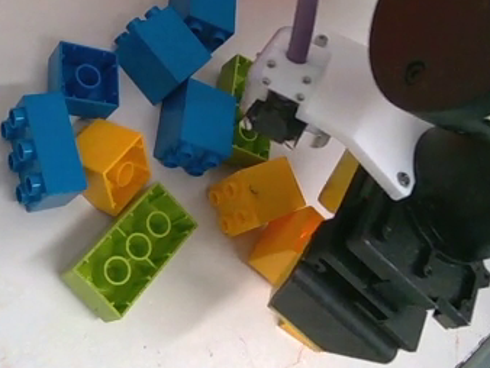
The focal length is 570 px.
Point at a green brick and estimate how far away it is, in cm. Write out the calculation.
Pixel: (123, 264)
Edges: (85, 302), (180, 206)
Apparent span = √((180 − 85)² + (302 − 206)²) = 135 px
Actual span ≈ 6.6 cm
Depth = focal length × actual span / apparent span = 570 × 6.6 / 135 = 27.9 cm
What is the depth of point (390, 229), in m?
0.216
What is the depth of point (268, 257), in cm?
31.7
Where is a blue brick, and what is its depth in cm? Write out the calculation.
Pixel: (36, 128)
Edges: (8, 158), (76, 143)
Apparent span = √((76 − 8)² + (158 − 143)²) = 70 px
Actual span ≈ 3.3 cm
Depth = focal length × actual span / apparent span = 570 × 3.3 / 70 = 26.9 cm
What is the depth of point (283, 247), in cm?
31.0
